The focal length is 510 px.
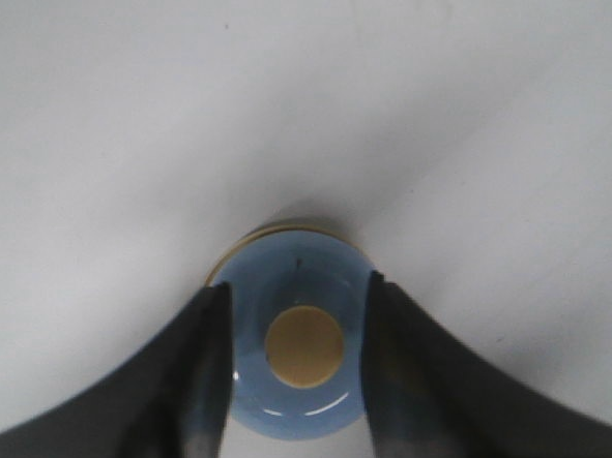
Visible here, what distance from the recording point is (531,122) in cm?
17.9

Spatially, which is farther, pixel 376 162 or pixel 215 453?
pixel 376 162

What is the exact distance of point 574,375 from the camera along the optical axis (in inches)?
6.99

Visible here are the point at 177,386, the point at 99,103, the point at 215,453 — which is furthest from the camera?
the point at 99,103

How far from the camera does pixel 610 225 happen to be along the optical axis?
0.591 feet

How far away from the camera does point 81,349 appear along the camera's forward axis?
16.2 cm

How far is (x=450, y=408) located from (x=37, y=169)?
146 mm

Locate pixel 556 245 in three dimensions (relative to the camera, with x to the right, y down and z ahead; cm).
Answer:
(8.6, 0.6, 17.8)

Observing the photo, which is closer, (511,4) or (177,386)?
(177,386)

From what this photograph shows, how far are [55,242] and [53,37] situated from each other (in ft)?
0.218

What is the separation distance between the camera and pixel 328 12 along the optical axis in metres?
0.172

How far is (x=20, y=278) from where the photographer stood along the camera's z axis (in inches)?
6.35

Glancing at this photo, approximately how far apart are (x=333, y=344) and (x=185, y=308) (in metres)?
0.042

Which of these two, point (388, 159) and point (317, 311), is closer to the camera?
point (317, 311)

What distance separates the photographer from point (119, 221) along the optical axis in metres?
0.164

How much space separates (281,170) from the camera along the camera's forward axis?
0.555ft

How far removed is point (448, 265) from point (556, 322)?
42mm

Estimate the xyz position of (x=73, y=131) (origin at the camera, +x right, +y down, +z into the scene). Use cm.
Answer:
(-7.5, -3.1, 16.2)

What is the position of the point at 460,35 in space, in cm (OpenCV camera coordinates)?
(5.4, -6.8, 17.7)

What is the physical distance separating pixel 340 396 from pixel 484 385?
0.209ft

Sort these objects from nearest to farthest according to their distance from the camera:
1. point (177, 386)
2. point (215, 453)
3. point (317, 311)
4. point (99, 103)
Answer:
point (177, 386) < point (215, 453) < point (317, 311) < point (99, 103)

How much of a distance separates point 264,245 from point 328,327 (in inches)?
1.23

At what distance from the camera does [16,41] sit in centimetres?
16.1
